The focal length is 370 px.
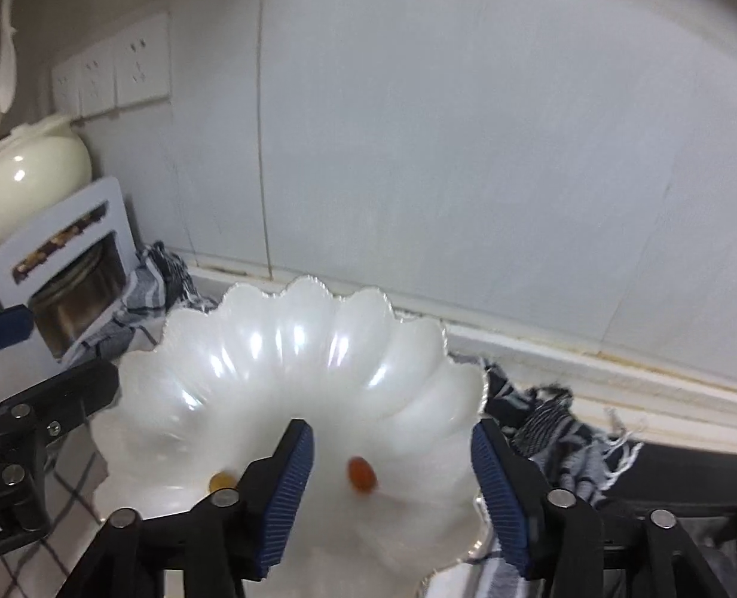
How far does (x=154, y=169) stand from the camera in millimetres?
337

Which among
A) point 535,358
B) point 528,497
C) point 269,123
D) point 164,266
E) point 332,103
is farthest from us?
point 164,266

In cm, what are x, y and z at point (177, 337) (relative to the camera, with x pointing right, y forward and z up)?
(-16.1, 27.9, -3.0)

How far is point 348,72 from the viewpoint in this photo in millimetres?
237

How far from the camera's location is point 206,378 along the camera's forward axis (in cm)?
28.9

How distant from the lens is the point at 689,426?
27.5cm

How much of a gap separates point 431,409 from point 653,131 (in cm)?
27.5

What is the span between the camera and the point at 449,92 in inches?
8.89

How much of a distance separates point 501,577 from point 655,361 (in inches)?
10.31

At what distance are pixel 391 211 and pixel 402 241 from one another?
0.03 meters

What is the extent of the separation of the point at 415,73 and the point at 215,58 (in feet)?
0.58

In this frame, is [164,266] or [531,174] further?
[164,266]

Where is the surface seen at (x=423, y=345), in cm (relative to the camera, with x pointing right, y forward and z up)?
(4.5, 29.6, -3.7)

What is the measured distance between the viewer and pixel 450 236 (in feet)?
0.96

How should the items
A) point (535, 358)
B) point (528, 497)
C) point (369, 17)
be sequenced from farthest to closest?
point (535, 358) → point (369, 17) → point (528, 497)

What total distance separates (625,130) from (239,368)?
1.187 feet

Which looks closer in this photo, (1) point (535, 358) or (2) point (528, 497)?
(2) point (528, 497)

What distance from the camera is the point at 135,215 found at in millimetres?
385

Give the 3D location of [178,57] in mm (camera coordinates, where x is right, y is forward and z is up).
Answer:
(-180, 255, 228)

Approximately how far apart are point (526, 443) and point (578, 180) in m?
0.20

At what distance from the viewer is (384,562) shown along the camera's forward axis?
0.18 m

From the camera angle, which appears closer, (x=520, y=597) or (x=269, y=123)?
(x=520, y=597)

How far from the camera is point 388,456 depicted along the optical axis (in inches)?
10.24
